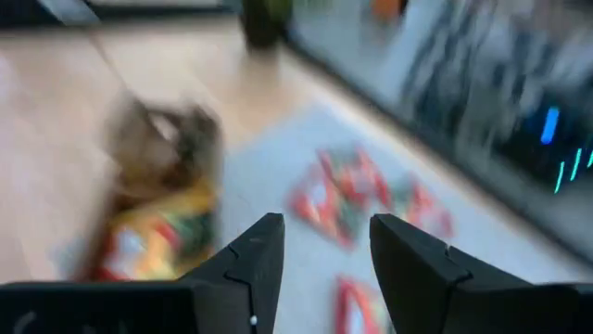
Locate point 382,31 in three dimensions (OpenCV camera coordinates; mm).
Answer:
(953, -1564, 3380)

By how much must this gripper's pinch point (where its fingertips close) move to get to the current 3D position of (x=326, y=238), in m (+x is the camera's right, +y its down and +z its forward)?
(0.017, 0.049, 0.183)

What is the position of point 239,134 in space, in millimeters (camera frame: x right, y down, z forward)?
(-71, -42, 365)

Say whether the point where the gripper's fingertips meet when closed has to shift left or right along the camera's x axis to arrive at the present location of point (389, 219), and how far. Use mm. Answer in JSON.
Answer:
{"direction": "right", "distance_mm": 18}

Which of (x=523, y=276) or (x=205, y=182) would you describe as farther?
(x=523, y=276)

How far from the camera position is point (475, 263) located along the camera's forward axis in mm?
66

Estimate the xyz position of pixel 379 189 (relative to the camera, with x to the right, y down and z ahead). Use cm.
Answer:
(9.6, 2.4, 35.4)

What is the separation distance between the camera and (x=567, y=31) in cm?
192.5

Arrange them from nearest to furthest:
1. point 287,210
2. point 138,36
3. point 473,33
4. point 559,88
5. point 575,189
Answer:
1. point 287,210
2. point 138,36
3. point 575,189
4. point 559,88
5. point 473,33

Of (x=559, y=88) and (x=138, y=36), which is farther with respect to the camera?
(x=559, y=88)

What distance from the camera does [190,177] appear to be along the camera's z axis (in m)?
0.231

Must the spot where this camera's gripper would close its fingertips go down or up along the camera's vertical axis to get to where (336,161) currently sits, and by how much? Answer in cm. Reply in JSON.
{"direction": "up", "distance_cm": 2.8}

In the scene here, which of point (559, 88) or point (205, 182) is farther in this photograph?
point (559, 88)

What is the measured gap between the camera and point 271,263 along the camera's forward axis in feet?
0.254

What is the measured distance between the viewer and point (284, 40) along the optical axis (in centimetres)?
55.5

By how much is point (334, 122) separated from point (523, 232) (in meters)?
0.282

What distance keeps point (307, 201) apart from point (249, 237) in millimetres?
231

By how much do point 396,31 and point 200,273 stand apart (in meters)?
3.901

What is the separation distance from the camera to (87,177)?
0.270 meters

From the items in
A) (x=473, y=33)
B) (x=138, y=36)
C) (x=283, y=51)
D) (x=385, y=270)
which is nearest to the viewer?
(x=385, y=270)

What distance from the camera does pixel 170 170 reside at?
0.771 ft

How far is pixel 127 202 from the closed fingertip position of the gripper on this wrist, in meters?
0.182

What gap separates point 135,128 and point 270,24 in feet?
1.012

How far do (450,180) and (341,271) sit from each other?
23.6cm

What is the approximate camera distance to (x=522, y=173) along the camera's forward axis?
193.5cm

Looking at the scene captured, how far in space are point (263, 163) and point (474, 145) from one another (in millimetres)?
2230

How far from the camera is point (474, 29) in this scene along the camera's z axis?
223.9 cm
